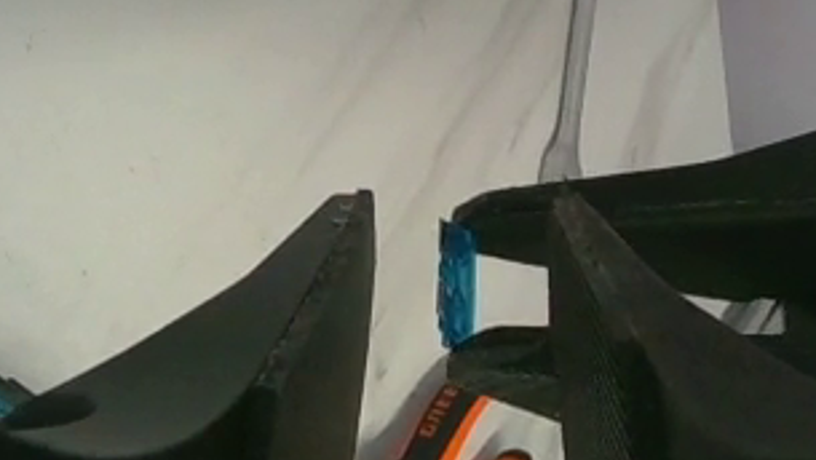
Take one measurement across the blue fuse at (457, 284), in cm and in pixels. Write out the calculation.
Real span ≈ 2.0 cm
Edge pixels: (457, 223), (457, 346)
Apparent span = 346 - 223 = 123 px
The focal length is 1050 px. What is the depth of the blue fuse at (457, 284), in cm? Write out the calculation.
Distance = focal length * real span / apparent span = 1050 * 2.0 / 123 = 17.1 cm
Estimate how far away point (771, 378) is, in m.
0.083
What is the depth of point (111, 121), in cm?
25.7
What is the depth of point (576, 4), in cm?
50.2
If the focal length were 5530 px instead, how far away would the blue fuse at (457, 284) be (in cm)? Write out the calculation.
Distance = focal length * real span / apparent span = 5530 * 2.0 / 123 = 89.9 cm
